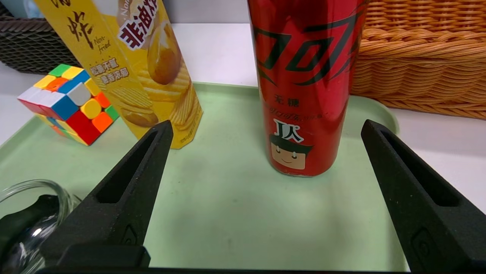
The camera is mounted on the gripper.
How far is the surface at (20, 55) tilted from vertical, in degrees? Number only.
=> 15
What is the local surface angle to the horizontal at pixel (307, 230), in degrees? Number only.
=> 1
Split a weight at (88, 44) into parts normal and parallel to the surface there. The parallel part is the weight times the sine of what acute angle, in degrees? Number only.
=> 89
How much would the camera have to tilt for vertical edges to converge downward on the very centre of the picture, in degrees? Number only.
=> 40
